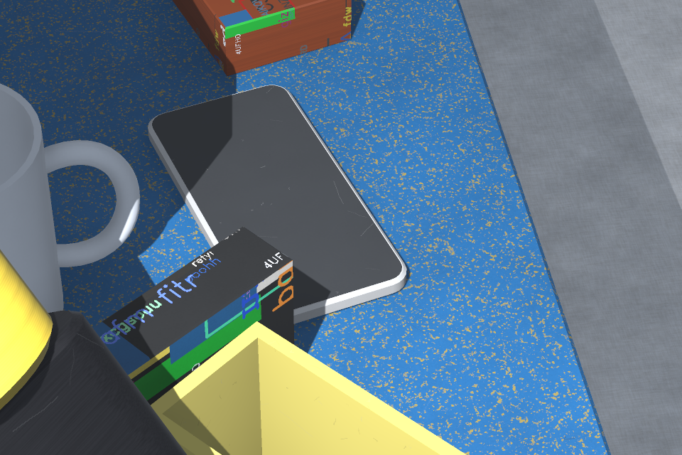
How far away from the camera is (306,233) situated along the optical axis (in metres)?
0.874

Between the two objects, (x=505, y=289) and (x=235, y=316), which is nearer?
(x=235, y=316)

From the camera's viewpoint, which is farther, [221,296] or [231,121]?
[231,121]

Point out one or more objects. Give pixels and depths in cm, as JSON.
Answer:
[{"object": "phone", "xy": [278, 195], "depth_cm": 89.2}]

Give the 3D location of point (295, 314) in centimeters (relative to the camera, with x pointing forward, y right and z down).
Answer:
(83.9, -1.9, 3.7)

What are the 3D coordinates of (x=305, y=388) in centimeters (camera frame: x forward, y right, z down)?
(73.7, -1.3, 5.9)

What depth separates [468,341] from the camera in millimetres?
837

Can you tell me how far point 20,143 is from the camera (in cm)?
82.3

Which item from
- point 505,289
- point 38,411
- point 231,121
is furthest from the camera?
point 231,121

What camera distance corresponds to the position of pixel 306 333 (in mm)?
841

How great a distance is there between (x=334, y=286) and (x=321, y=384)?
12.6 cm

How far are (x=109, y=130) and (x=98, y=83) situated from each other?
0.119ft

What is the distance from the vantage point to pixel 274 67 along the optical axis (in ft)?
3.194

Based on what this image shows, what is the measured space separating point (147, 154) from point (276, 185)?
6.9cm

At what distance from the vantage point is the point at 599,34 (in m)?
2.374

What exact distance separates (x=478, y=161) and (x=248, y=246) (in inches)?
7.02

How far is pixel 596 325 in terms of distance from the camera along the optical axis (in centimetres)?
201.7

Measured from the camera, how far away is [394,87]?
0.962m
